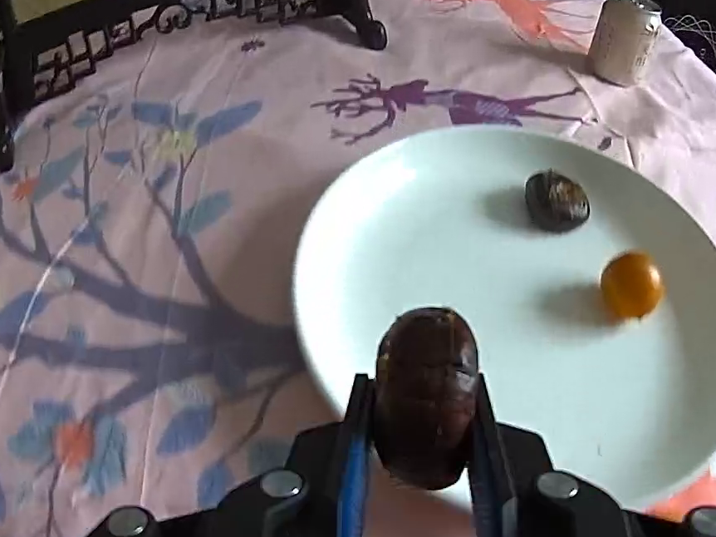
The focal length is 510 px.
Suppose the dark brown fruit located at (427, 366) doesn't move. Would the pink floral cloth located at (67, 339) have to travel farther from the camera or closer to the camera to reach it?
closer
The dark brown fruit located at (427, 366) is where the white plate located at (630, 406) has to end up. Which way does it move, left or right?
left
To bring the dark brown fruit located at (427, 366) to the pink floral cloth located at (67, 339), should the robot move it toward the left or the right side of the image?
left
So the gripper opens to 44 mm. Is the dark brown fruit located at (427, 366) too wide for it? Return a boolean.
false
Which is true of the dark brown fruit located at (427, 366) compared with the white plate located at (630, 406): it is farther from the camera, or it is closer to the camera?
closer
